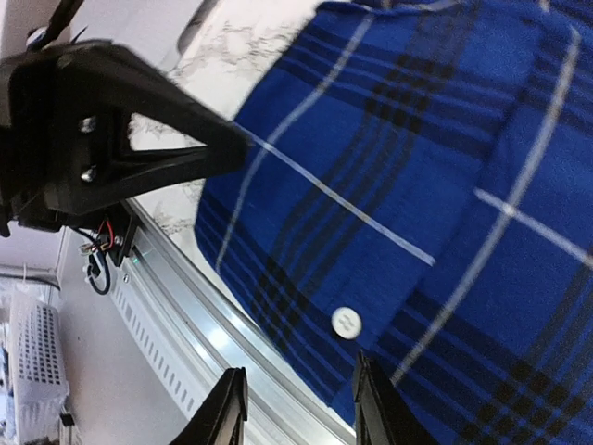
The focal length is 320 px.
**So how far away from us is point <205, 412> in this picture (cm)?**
6.5 cm

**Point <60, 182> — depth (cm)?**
11.0 cm

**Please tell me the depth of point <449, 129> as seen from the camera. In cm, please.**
11.7 cm

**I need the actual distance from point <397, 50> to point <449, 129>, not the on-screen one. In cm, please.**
5.6 cm

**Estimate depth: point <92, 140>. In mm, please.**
108 mm

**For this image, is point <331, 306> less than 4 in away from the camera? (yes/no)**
No

